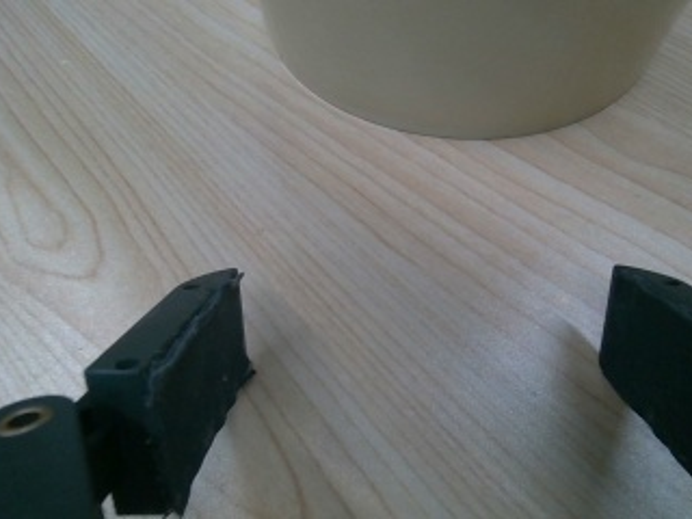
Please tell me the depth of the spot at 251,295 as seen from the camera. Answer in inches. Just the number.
4.5

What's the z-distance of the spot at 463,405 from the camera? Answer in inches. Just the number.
3.8

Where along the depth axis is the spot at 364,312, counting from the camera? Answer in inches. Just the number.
4.3

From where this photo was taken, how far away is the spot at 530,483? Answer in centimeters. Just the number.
8.9

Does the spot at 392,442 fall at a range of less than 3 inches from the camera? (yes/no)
No

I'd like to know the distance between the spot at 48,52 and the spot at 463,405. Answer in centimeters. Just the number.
17.3

